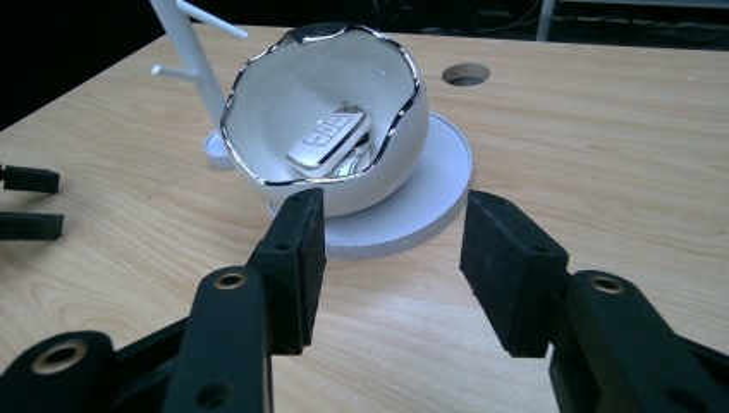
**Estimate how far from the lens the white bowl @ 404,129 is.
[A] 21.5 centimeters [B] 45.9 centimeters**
[A] 21.5 centimeters

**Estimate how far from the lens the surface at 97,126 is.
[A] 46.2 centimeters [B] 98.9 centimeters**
[A] 46.2 centimeters

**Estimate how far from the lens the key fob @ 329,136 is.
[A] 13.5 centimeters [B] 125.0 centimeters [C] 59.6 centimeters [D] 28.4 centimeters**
[D] 28.4 centimeters

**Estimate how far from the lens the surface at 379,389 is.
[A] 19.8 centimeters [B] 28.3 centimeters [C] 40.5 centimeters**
[A] 19.8 centimeters

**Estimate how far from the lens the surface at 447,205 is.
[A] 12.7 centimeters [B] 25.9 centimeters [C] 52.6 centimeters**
[B] 25.9 centimeters

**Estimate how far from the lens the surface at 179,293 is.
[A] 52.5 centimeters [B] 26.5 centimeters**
[B] 26.5 centimeters

